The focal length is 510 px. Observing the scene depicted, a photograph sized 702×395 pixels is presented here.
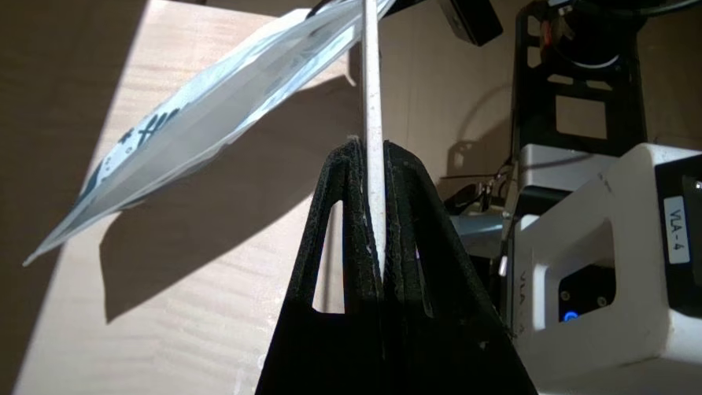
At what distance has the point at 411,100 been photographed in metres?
1.358

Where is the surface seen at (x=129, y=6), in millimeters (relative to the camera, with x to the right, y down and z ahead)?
(-196, -169, 435)

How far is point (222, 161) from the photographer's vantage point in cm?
39.5

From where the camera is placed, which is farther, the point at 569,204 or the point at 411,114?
the point at 411,114

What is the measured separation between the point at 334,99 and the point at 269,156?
77 millimetres

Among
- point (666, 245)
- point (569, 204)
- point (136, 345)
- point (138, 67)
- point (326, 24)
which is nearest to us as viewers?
point (326, 24)

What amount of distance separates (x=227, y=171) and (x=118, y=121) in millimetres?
97

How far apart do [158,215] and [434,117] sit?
1.068 m

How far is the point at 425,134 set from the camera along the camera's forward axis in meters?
1.330

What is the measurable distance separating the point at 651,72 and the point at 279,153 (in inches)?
56.73

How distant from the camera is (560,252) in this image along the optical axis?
1.513 ft

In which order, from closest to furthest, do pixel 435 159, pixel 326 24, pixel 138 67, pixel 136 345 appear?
1. pixel 326 24
2. pixel 136 345
3. pixel 138 67
4. pixel 435 159

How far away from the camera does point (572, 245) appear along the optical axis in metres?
0.442

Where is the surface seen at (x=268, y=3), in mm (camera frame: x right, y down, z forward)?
(-233, -546, 1408)

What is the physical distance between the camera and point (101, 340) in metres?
0.337

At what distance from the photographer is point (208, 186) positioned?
386mm

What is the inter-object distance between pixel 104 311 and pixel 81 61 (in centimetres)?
21.0

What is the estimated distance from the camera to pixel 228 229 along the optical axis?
376mm

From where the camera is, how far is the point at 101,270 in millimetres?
353

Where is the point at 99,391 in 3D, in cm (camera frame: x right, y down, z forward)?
(-16.2, 12.5, 32.6)

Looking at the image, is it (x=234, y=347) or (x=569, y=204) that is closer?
(x=234, y=347)

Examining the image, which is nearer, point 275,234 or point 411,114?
point 275,234

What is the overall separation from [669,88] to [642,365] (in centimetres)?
139.9
